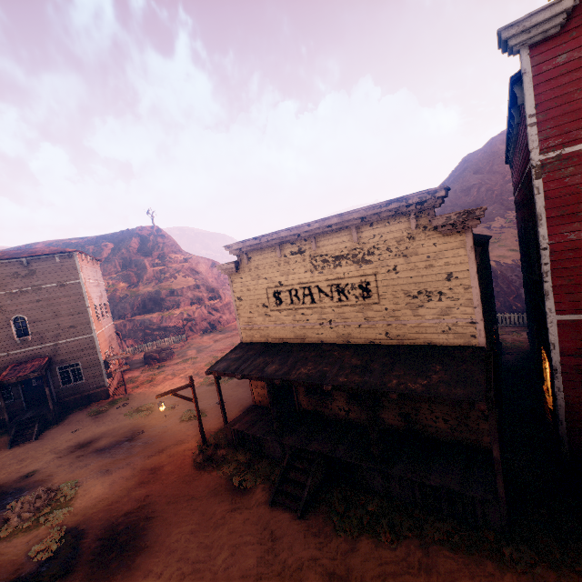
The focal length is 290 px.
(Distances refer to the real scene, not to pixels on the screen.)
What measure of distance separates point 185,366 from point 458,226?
2518 cm

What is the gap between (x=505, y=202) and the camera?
39.7 meters

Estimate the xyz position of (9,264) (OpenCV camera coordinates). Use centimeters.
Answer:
(-1868, -178, 1931)

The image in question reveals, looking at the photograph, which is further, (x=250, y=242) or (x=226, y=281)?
(x=226, y=281)

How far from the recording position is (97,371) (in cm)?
2136

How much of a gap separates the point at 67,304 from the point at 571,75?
1057 inches

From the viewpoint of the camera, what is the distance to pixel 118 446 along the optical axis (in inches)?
582

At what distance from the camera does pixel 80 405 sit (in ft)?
69.1

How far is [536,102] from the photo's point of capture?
6.97 meters

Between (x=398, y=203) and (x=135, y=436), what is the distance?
1698cm

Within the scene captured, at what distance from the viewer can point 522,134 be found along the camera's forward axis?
8.61 meters

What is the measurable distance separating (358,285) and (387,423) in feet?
16.9

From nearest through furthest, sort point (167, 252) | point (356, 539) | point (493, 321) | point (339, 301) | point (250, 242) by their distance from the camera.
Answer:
1. point (356, 539)
2. point (339, 301)
3. point (250, 242)
4. point (493, 321)
5. point (167, 252)

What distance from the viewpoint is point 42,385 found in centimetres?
2545

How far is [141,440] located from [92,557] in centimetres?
656

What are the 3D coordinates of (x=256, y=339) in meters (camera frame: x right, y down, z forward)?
(-1.61, 2.29, 13.70)

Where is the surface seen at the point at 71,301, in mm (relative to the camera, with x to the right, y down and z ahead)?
(-15613, 743, 20688)

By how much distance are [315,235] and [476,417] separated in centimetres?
785

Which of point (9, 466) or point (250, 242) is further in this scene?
point (9, 466)

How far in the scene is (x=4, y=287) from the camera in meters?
19.2

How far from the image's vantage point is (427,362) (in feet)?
27.8

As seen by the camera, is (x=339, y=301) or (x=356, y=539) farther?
(x=339, y=301)

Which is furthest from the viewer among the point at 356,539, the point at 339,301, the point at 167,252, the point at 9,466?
the point at 167,252
